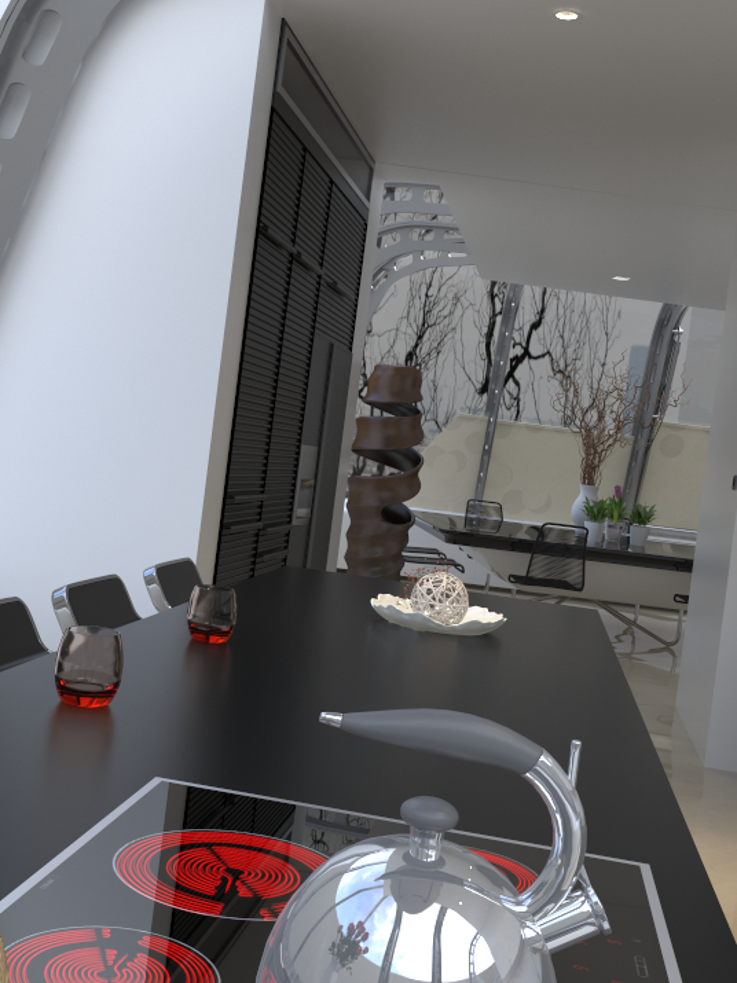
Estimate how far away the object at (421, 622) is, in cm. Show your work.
Edge pixels: (370, 601), (505, 621)
Real span ≈ 33.6 cm
Span in the image = √((505 - 370)² + (621 - 601)²) = 136 px
Focal length ≈ 1220 px
Depth = focal length × real span / span in the image = 1220 × 33.6 / 136 = 301.4 cm
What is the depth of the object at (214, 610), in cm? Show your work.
Edge pixels: (211, 585), (211, 643)
Real span ≈ 11.4 cm
Span in the image = 643 - 585 = 58 px
Depth = focal length × real span / span in the image = 1220 × 11.4 / 58 = 239.8 cm
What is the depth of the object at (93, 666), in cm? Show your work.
Edge pixels: (89, 626), (89, 707)
Real span ≈ 11.7 cm
Span in the image = 707 - 626 = 81 px
Depth = focal length × real span / span in the image = 1220 × 11.7 / 81 = 176.2 cm
